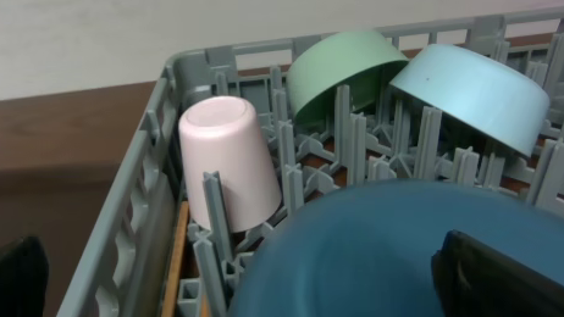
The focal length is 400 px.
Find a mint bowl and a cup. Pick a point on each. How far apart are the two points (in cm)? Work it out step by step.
Mint bowl: at (343, 70), depth ≈ 32.7 cm
Cup: at (228, 160), depth ≈ 27.1 cm
Offset across the image ≈ 11.7 cm
Depth offset = 32.7 - 27.1 = 5.6 cm
Total distance = √(offset across the image² + depth offset²) = √(11.7² + 5.6²) = 13.0 cm
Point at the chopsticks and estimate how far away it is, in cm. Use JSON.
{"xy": [177, 270], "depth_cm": 27.9}
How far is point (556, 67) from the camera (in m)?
0.417
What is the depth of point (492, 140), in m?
0.287
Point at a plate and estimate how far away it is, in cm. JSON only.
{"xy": [360, 259], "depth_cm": 16.6}
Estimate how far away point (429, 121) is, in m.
0.286
